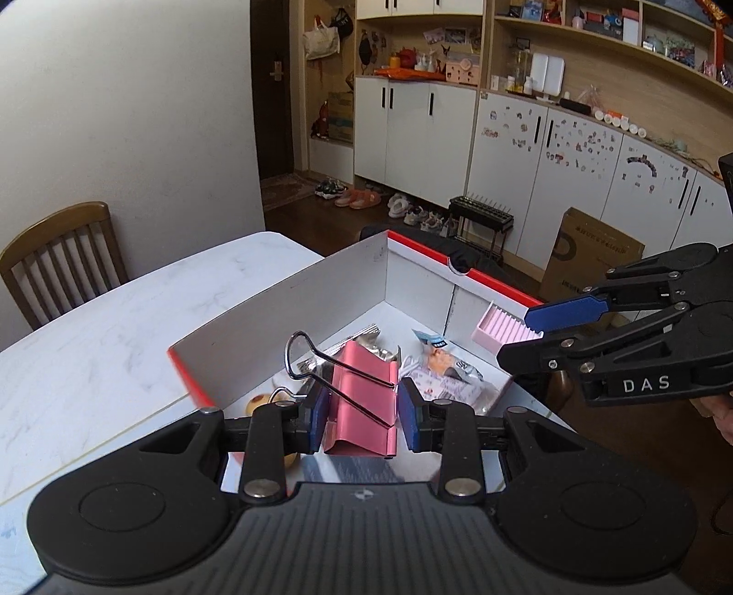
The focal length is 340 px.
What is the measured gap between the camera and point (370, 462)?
23.1 centimetres

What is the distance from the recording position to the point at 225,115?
999mm

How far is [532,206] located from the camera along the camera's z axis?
1617 mm

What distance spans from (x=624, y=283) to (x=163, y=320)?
50.8 centimetres

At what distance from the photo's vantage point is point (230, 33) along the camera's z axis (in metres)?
0.82

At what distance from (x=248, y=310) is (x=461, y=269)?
0.22m

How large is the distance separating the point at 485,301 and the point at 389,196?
2.33m

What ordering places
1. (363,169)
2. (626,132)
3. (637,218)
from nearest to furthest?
(626,132) → (637,218) → (363,169)

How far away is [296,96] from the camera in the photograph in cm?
254.7

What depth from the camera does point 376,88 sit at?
1.97 metres

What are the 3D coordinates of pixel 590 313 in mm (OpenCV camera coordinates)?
(136, 4, 175)

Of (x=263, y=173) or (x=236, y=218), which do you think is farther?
(x=263, y=173)

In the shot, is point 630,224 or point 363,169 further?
point 363,169

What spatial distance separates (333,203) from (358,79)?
0.99m

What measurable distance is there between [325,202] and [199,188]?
5.317 feet

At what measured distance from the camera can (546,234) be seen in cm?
162.1

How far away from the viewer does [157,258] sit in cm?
108.9

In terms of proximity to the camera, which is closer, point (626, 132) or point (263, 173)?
point (626, 132)

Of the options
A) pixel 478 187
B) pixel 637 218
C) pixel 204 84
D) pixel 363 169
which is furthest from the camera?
pixel 363 169

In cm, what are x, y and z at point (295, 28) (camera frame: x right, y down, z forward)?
(-56.6, -230.0, 209.7)

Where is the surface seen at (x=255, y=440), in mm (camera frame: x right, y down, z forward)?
(-27, 33, 79)

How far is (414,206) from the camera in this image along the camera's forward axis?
2.33 meters

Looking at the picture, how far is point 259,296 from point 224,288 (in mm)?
214
